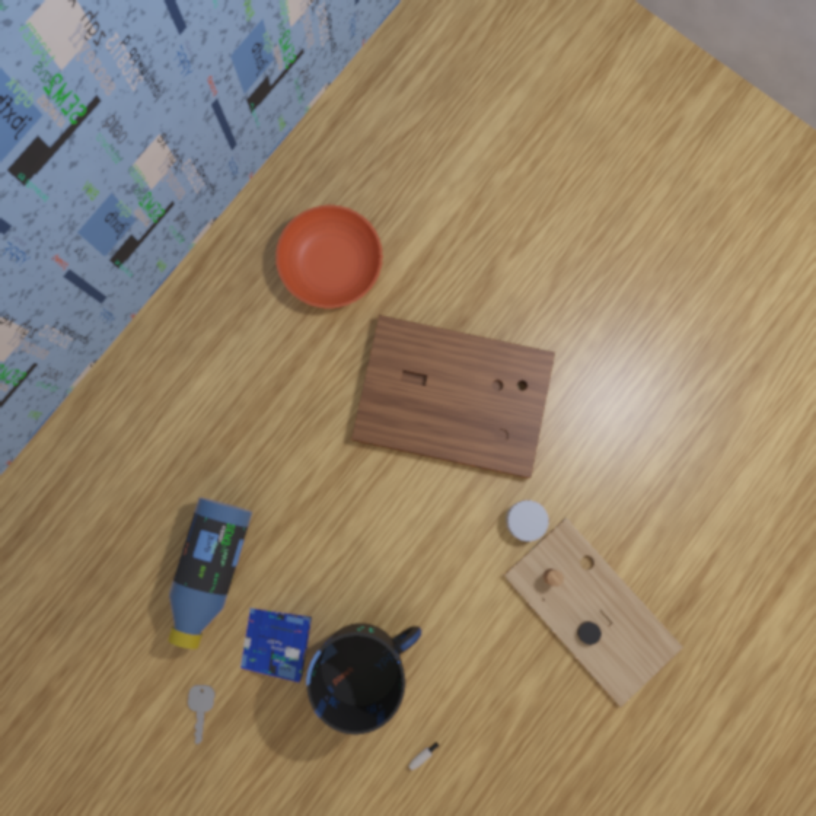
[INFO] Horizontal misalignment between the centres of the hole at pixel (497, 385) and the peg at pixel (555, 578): 19.9 cm
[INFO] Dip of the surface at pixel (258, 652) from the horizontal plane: 24°
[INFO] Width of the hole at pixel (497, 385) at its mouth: 1.2 cm
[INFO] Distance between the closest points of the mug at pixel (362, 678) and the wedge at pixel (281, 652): 1.3 cm
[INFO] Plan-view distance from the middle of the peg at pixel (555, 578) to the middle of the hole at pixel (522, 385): 19.4 cm
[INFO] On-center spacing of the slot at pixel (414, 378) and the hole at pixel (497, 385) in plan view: 8.6 cm
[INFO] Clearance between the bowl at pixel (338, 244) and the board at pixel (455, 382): 2.5 cm
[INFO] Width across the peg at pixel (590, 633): 2.2 cm
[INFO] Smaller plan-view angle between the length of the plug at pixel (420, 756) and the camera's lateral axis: 40°
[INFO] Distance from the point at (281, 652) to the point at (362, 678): 8.3 cm
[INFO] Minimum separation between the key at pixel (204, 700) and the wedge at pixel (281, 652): 3.3 cm
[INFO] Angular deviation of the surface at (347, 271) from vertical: 89°
